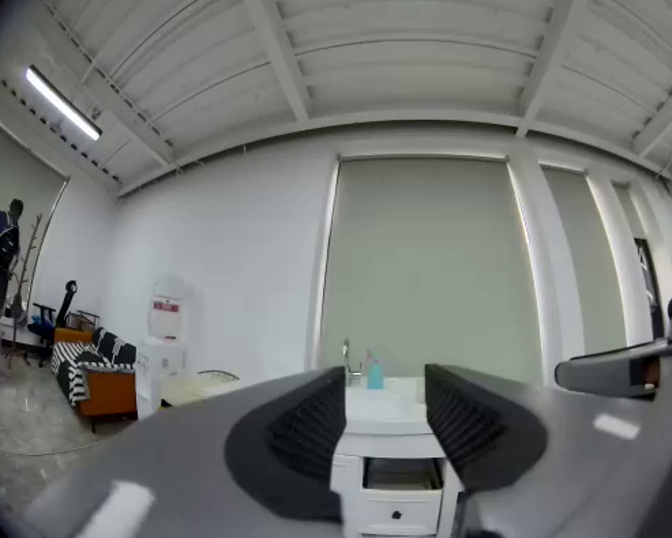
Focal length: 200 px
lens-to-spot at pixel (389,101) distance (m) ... 1.37
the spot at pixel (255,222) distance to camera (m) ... 1.58
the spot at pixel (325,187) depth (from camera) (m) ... 1.50
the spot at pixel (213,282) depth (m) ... 1.53
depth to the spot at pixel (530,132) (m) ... 1.15
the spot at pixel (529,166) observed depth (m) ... 1.11
